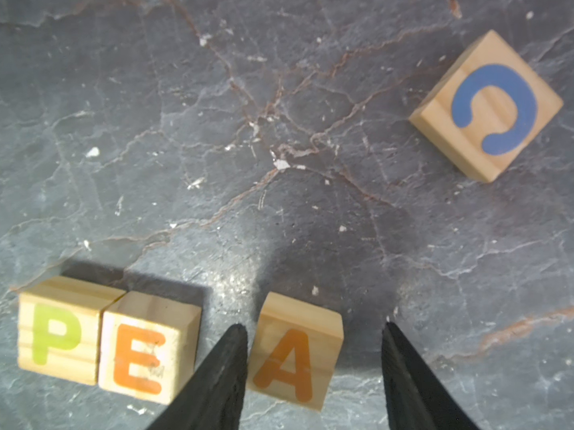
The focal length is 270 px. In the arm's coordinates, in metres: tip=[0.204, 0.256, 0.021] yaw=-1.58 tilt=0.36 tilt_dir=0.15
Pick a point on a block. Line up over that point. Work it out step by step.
Block: pixel (297, 354)
Spot straight below the gripper: (317, 345)
Offset right in the image ≈ -0.006 m
Offset up in the image ≈ 0.001 m
Image right, in the arm's axes = (cos(yaw), sin(yaw)) = (cos(-1.58), sin(-1.58)) = (-0.009, -1.000)
Image up, in the arm's axes = (-sin(yaw), cos(yaw)) = (1.000, -0.009)
Move = offset right · image right + offset up · image up = -0.006 · (-0.009, -1.000) + 0.001 · (1.000, -0.009) = (0.001, 0.006) m
New position = tip + move = (0.204, 0.256) + (0.001, 0.006) = (0.205, 0.262) m
Distance to move = √(0.001² + 0.006²) = 0.006 m
Already lined up (within 0.02 m)? 0.006 < 0.02, so yes
